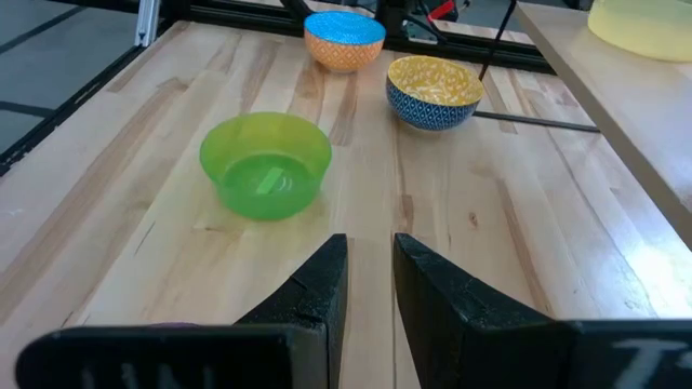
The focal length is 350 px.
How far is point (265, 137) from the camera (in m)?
0.369
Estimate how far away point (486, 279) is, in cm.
30.3
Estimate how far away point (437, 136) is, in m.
0.444
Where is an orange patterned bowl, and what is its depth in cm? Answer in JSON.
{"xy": [330, 26], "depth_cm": 54.1}
